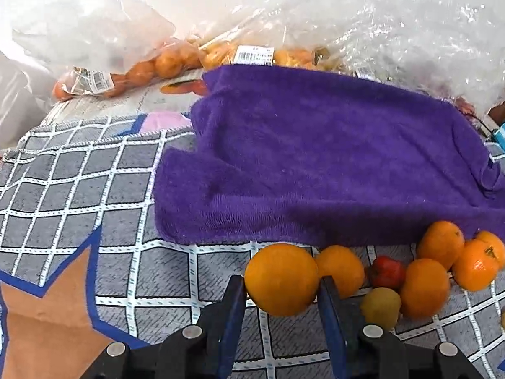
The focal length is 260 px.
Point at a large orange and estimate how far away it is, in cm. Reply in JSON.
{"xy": [281, 279], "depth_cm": 10.6}
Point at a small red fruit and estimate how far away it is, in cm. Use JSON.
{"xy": [386, 271], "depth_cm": 15.5}
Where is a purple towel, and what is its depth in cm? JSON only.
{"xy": [300, 156], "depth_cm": 22.4}
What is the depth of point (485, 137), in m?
0.328
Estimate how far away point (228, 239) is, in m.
0.166
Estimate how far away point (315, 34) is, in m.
0.298
